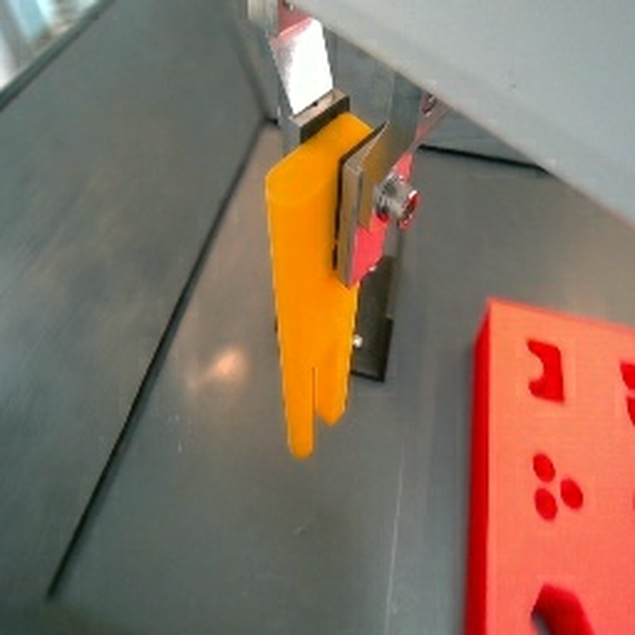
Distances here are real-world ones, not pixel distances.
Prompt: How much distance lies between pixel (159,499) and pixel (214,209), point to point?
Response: 263 mm

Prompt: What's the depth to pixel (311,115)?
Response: 126 mm

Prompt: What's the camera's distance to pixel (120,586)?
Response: 300 mm

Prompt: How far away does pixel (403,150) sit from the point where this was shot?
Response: 107 mm

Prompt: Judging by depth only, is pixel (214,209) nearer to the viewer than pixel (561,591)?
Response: no

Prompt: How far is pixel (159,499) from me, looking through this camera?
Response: 330 mm

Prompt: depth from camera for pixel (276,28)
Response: 111 mm

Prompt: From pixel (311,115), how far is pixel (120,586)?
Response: 308 mm

